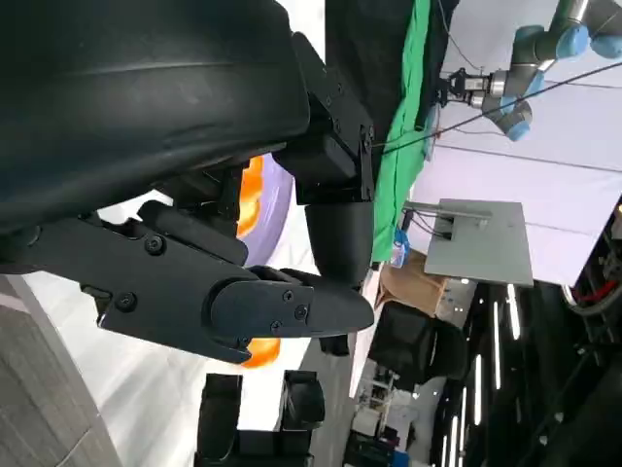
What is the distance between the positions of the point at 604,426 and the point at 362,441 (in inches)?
141.42

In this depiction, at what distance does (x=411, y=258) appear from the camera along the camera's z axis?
5.008ft

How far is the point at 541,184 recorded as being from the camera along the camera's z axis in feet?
6.818

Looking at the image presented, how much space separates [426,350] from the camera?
2300 mm

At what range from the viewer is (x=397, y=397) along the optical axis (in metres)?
5.987

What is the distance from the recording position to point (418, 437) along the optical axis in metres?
5.712

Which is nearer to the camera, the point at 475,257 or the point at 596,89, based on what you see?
the point at 475,257

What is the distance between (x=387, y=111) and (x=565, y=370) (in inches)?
174.48

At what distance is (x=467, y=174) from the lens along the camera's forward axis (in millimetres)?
2229

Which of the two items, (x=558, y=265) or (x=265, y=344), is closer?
(x=265, y=344)

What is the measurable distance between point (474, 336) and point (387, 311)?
425.5 centimetres

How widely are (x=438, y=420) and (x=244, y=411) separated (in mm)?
6091

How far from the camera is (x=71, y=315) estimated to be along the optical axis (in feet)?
0.752

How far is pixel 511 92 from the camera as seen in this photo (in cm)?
111.9

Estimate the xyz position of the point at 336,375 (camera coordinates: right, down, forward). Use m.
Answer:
(0.245, 1.675, 4.562)

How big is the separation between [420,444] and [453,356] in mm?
4301

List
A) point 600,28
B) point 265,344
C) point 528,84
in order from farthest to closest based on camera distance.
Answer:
point 600,28 > point 528,84 > point 265,344

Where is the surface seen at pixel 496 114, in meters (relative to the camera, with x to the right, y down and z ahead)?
(0.653, -0.440, 1.380)

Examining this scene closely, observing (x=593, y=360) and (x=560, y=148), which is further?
(x=593, y=360)

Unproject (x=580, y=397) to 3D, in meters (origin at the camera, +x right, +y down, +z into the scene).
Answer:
(2.625, 1.618, 3.754)

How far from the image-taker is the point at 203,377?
15.74 inches

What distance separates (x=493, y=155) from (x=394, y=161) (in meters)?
1.484

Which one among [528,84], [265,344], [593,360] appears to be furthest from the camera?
[593,360]
